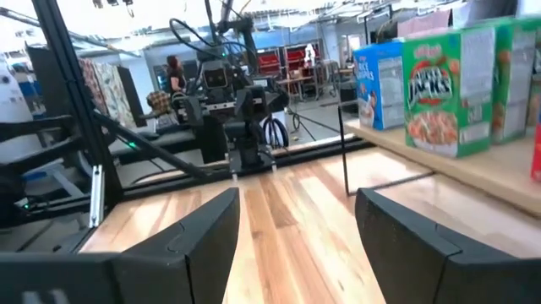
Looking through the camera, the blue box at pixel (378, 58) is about thirty-eight centimetres away.
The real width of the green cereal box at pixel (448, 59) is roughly eight centimetres.
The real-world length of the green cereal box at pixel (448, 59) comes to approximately twelve centimetres.
